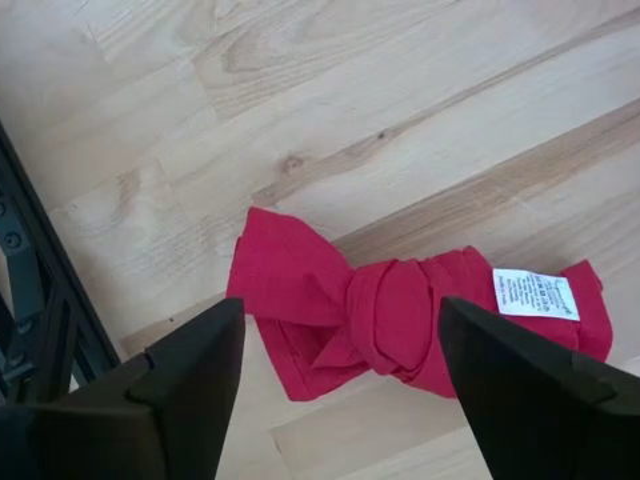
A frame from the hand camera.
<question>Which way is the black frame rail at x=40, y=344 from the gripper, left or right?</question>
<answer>left</answer>
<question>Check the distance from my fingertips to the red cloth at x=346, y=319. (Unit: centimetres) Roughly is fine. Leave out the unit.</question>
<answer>12</answer>
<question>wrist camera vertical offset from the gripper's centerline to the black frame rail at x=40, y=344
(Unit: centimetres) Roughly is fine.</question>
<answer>7 down</answer>
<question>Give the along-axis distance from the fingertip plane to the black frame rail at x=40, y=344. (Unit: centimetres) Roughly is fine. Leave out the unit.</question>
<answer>10</answer>
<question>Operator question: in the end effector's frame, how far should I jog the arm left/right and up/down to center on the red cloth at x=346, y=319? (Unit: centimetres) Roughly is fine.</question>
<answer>1 right; 6 down</answer>
